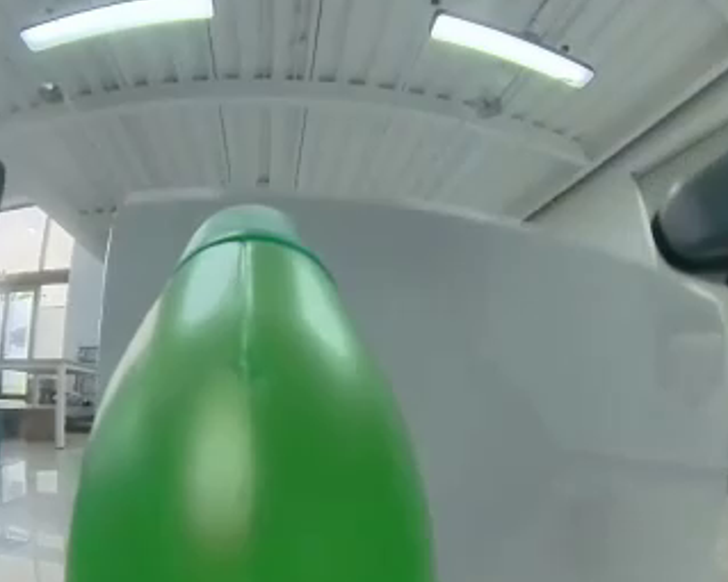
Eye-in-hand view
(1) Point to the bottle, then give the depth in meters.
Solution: (249,516), 0.05 m
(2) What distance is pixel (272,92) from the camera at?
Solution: 2.65 m.
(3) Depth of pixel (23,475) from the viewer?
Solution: 1.03 m.
